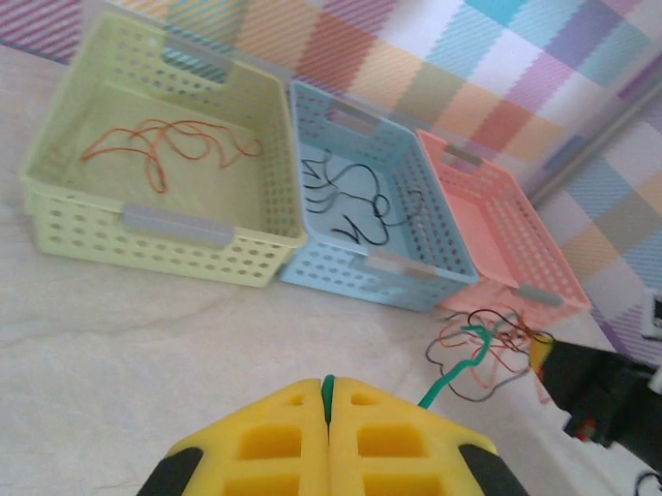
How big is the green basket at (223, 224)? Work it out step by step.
Physical size ≈ 21.1 cm
Opposite edges: (43, 127), (295, 168)
Size in pixels = sqrt((295 - 43)^2 + (168 - 127)^2) = 255 px
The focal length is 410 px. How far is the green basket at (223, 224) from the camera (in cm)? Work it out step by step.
Distance from the camera = focal length * physical size / size in pixels = 410 * 21.1 / 255 = 33.9 cm
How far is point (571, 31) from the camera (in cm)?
61.3
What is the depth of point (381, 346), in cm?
41.9
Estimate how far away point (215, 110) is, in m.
0.530
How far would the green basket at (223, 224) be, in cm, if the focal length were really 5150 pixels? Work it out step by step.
Distance from the camera = focal length * physical size / size in pixels = 5150 * 21.1 / 255 = 426.1 cm
